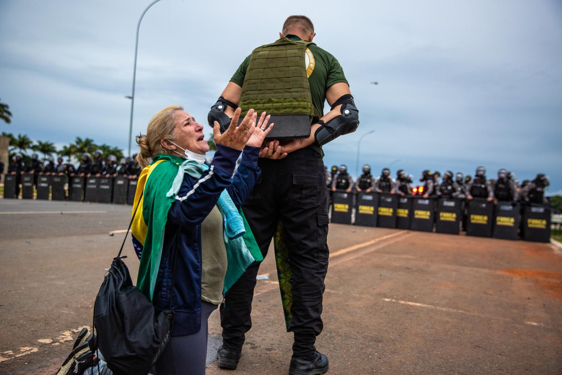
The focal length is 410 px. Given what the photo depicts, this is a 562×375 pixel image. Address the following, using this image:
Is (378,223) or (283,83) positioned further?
(378,223)

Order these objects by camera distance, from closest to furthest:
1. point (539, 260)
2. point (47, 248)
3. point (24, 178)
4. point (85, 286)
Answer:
point (85, 286), point (47, 248), point (539, 260), point (24, 178)

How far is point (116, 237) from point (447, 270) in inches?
229

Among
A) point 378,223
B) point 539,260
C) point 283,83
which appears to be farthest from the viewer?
point 378,223

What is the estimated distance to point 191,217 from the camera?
5.51ft

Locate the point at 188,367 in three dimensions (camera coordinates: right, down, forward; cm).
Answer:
(-40, 78, 179)

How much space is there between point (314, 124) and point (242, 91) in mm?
510

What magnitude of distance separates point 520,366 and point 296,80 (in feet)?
8.18

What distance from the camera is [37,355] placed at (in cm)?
254

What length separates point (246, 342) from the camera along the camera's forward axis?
3055 millimetres

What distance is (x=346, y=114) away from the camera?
252cm

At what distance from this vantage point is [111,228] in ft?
30.0

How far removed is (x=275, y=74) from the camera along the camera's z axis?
99.7 inches

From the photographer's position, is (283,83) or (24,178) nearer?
(283,83)

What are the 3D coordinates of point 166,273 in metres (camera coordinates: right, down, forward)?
(-0.48, 0.36, 1.73)

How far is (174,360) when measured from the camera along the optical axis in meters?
1.76

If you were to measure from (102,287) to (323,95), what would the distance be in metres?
1.75

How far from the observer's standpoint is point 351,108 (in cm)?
254

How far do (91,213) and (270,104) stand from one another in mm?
11412

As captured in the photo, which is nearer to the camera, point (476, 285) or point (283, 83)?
point (283, 83)

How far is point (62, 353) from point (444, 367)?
2485mm

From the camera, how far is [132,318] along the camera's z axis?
1.61 metres

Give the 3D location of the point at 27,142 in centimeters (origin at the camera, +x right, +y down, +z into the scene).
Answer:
(-4767, -846, 7806)
